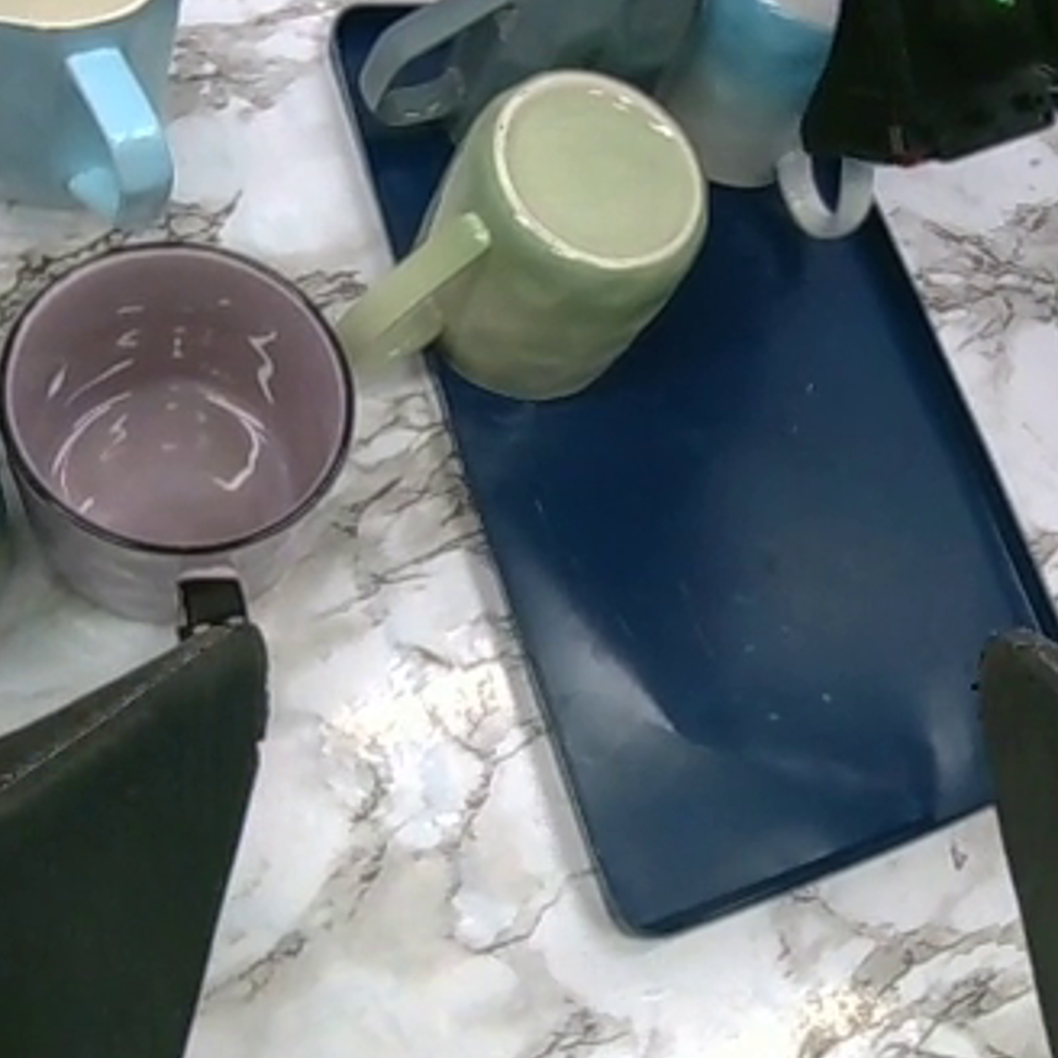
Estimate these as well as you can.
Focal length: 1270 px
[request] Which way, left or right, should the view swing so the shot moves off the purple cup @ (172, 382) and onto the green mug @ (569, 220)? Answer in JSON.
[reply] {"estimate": "right"}
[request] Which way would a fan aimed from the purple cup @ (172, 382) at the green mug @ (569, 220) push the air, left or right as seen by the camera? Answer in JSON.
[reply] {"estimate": "right"}
